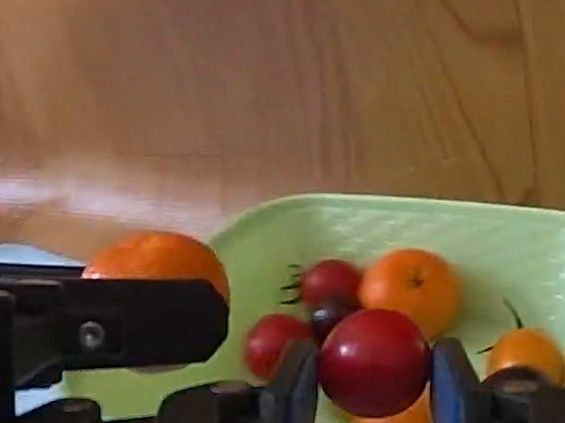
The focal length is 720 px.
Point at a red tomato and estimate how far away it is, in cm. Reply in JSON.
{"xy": [374, 361], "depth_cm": 13.1}
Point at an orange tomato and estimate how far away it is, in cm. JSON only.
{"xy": [417, 284], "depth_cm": 28.5}
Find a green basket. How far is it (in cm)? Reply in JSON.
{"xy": [540, 261], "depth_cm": 28.5}
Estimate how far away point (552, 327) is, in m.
0.28
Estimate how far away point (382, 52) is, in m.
0.32
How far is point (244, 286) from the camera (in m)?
0.31
